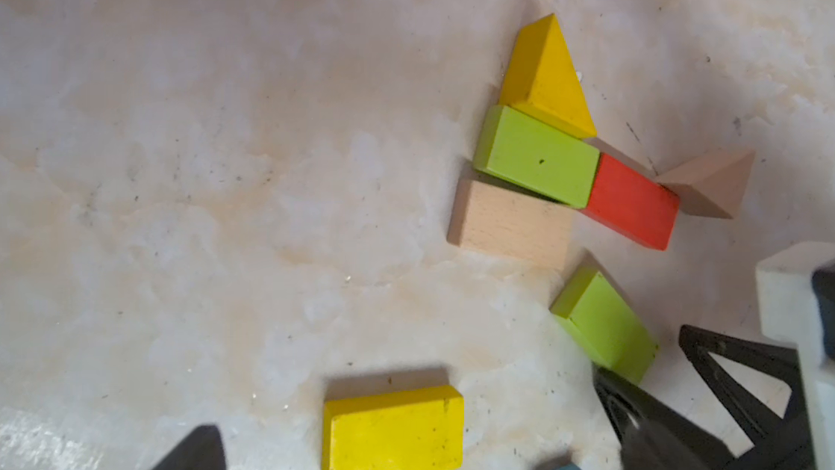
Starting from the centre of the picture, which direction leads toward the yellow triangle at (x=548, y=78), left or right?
right

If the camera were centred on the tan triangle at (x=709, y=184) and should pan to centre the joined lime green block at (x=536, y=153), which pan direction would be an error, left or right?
right

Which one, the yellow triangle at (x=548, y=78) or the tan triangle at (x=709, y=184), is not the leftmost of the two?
the tan triangle

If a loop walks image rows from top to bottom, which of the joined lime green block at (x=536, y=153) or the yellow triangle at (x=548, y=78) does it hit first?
the yellow triangle

